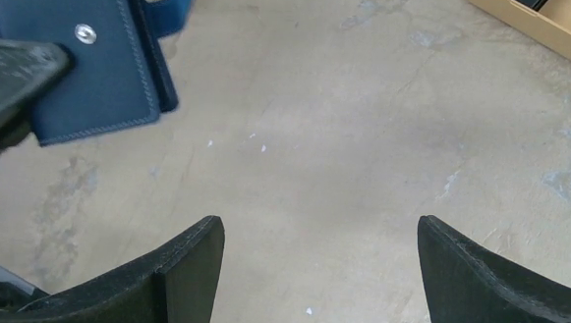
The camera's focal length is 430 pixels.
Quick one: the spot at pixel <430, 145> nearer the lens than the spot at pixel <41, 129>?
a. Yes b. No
b
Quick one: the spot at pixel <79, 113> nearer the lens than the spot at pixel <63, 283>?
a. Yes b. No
a
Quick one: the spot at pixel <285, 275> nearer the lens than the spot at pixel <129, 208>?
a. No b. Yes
b
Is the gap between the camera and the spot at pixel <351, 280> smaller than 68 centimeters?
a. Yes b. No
a
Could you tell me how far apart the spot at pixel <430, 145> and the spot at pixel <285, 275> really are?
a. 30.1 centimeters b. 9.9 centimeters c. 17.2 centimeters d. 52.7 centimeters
c
